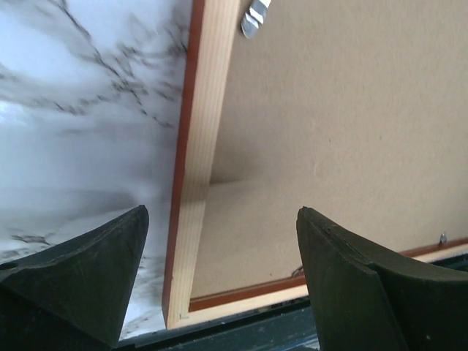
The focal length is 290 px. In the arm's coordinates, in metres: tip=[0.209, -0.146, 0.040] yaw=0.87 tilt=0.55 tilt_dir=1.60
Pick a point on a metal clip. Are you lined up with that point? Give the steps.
Metal clip: at (254, 17)
Where the gripper would land: (206, 190)
Offset right in the picture ~ 0.027 m
Offset up in the picture ~ 0.089 m
Picture right, in the arm's axes = (cos(yaw), sin(yaw)) = (cos(0.87), sin(0.87)) = (0.645, 0.764)
Picture up, in the arm's axes = (-sin(yaw), cos(yaw)) = (-0.764, 0.645)
Move = offset right * picture right + offset up * picture up = 0.027 * (0.645, 0.764) + 0.089 * (-0.764, 0.645) = (-0.051, 0.078) m
New position = tip + move = (0.209, -0.146) + (-0.051, 0.078) = (0.158, -0.068) m
Length of the move = sqrt((-0.051)**2 + 0.078**2) = 0.093 m
Lined up (within 0.02 m)? 0.093 >= 0.02, so no
